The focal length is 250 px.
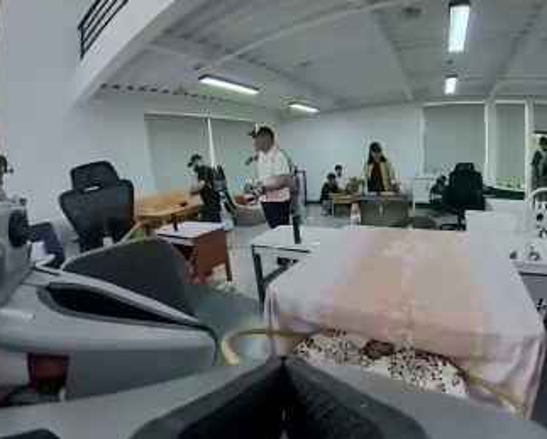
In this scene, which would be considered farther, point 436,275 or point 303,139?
point 303,139

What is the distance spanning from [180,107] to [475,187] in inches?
202.50

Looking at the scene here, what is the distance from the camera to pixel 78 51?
2.903m

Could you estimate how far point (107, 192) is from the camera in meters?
1.533

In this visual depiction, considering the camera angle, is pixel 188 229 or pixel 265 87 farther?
pixel 265 87

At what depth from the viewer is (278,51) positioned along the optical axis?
316.8cm

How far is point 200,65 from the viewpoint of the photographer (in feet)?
10.853

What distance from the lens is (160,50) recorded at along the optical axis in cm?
239.1

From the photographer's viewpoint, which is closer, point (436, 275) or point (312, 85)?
point (436, 275)

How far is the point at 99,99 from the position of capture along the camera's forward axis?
3.316m

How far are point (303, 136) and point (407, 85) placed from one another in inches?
97.93

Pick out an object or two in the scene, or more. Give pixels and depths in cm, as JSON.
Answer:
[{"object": "chair", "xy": [97, 207], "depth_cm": 153.0}]

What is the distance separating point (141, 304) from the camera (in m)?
0.135

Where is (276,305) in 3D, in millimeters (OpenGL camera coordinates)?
(8, -218, -623)

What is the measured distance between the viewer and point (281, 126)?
5785 mm

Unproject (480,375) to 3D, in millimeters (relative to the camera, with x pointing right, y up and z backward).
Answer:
(401, -301, -360)

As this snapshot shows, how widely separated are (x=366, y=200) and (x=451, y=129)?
321.2cm

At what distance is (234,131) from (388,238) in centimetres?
507.6
